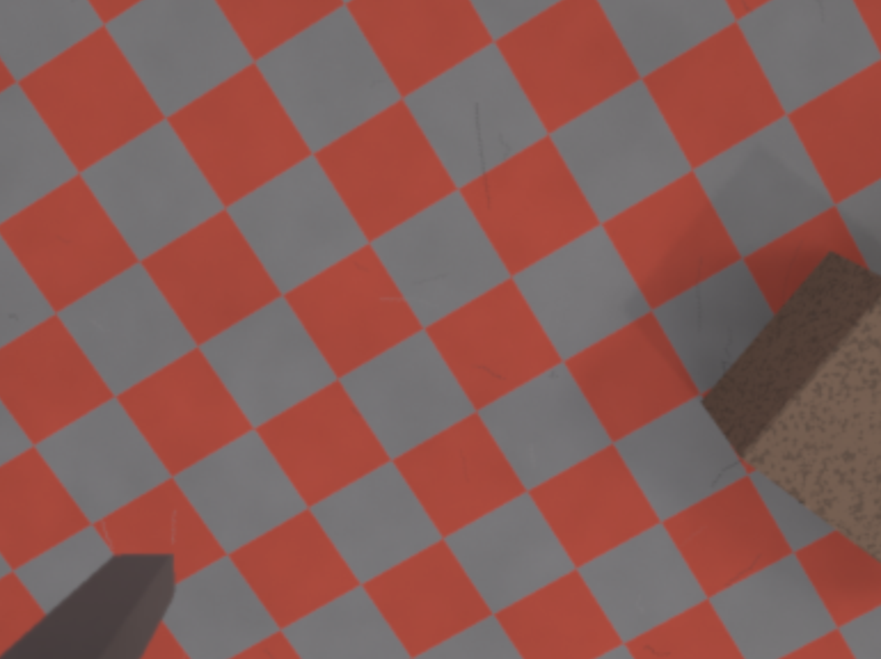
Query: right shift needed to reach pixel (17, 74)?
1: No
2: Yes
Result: 1
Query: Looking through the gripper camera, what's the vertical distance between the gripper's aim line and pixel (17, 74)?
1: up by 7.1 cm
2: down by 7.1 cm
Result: 1
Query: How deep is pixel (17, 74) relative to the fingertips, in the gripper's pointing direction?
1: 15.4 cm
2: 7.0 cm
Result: 1
